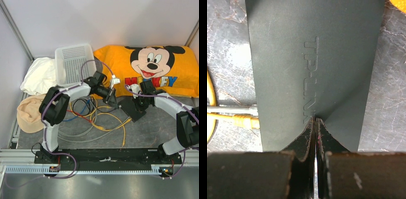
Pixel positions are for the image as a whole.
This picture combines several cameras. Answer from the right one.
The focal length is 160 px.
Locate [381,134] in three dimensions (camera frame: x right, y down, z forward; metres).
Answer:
(0.083, 0.039, 0.175)

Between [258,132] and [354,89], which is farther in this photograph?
[258,132]

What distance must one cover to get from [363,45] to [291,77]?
0.201 feet

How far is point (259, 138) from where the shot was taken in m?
0.20

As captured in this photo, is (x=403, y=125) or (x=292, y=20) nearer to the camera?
(x=292, y=20)

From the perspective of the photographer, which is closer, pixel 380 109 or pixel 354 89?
pixel 354 89

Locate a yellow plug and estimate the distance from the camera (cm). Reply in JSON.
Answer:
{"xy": [244, 121], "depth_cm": 17.5}

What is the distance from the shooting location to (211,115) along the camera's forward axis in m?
0.19

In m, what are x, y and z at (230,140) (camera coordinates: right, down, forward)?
(-0.096, 0.052, 0.211)

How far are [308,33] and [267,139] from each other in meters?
0.11

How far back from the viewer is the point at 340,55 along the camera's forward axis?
0.12m

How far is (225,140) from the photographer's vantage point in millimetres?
213

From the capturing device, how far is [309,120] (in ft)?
0.46

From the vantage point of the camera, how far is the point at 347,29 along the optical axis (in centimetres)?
11.5

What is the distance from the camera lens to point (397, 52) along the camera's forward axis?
0.458 feet

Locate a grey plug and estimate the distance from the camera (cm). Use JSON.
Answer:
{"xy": [252, 110], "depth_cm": 17.0}

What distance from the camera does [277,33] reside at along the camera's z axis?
123 millimetres

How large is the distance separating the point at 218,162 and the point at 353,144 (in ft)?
0.46

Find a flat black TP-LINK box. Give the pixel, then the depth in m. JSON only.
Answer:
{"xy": [310, 62], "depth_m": 0.129}

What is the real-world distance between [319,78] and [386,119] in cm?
9.1
